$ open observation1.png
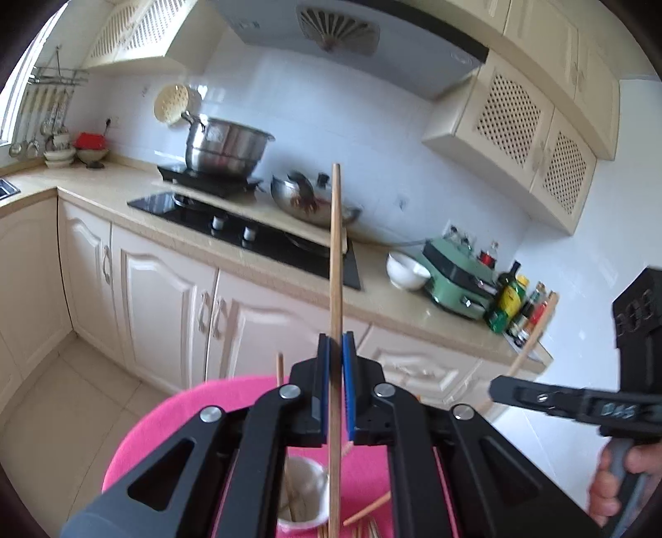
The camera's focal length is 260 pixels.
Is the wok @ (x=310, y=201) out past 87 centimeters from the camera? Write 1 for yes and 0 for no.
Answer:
0
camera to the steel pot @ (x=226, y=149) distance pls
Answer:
64.9 centimeters.
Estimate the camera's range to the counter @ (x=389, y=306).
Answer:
66.2 centimeters.
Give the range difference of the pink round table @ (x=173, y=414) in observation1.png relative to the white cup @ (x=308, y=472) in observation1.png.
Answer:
7.0 centimeters.
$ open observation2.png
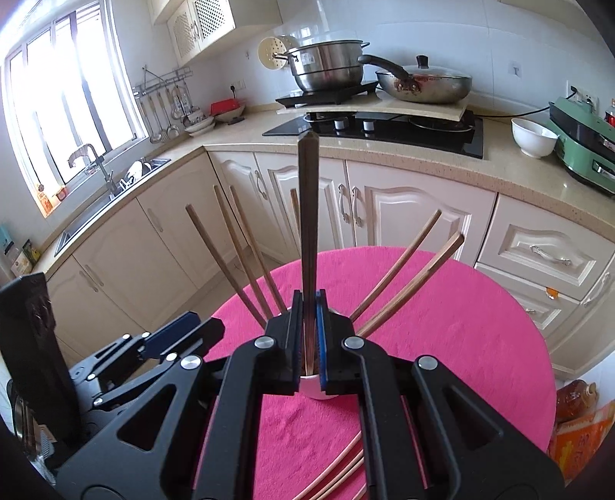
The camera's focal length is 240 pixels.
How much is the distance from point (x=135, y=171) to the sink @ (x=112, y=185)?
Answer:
24.3 centimeters.
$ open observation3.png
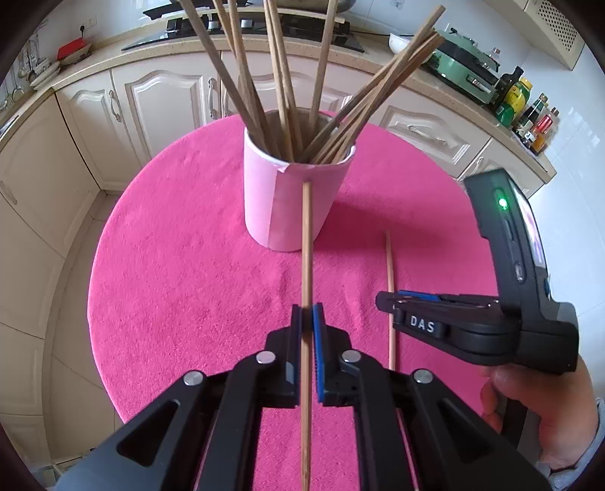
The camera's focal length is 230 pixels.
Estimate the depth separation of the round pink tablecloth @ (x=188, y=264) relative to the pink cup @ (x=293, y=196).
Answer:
4.4 centimeters.
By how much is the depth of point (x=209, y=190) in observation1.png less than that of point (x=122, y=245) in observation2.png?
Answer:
20.1 centimeters.
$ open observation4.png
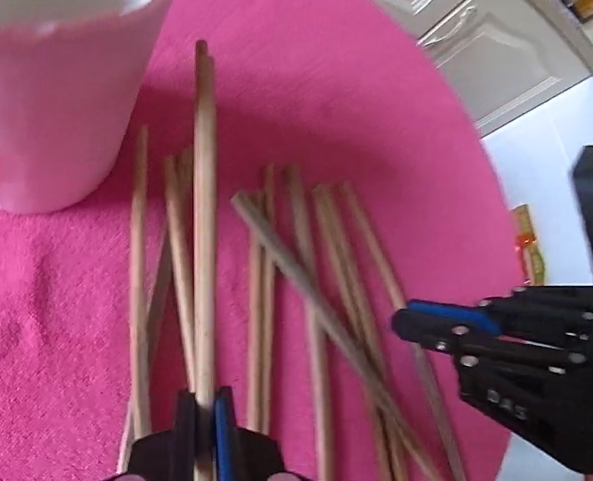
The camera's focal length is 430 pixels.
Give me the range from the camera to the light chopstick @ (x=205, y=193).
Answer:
13.3 centimeters.
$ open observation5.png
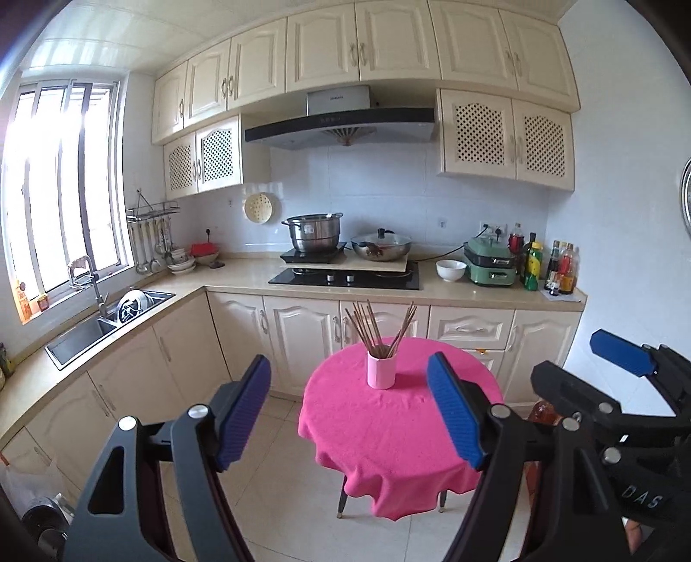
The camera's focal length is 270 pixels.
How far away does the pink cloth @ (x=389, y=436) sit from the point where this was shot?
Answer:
55.0 centimeters.
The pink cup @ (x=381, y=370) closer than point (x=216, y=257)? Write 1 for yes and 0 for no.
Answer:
1
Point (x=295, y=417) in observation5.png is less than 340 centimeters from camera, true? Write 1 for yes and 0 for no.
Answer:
1
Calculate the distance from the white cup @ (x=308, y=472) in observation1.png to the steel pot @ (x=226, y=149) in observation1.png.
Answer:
79.2 centimeters.
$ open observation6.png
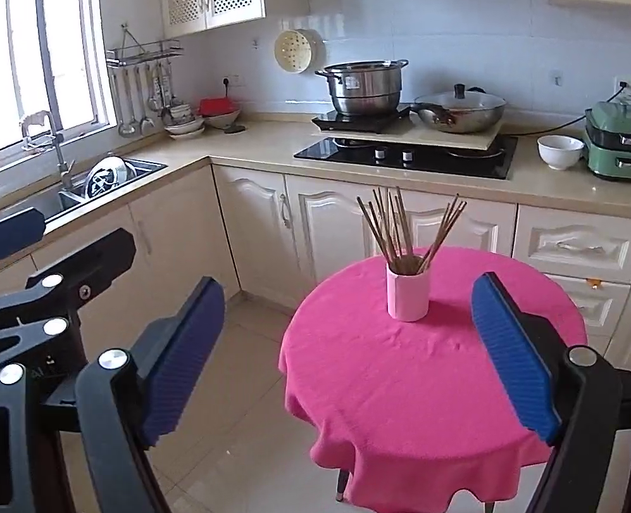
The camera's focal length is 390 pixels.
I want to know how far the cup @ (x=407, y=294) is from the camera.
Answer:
69.5 centimeters.
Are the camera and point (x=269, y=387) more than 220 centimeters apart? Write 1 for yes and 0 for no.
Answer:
0
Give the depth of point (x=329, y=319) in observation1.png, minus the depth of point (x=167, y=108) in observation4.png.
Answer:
41.2 centimeters.
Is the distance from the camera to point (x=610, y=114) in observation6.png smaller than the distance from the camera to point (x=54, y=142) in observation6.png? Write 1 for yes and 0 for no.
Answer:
1
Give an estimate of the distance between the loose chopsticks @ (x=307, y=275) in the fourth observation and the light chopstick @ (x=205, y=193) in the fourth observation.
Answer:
9.4 centimeters.
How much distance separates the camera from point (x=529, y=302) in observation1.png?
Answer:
79.0 centimeters.
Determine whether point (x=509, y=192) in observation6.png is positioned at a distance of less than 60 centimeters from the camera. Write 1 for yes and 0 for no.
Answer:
0
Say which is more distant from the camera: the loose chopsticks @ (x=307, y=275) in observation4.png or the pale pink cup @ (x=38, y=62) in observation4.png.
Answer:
The loose chopsticks.
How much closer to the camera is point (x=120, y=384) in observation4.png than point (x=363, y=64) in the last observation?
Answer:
115.8 centimeters.
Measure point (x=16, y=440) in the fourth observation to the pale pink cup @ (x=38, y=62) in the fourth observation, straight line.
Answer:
14.0 centimeters.
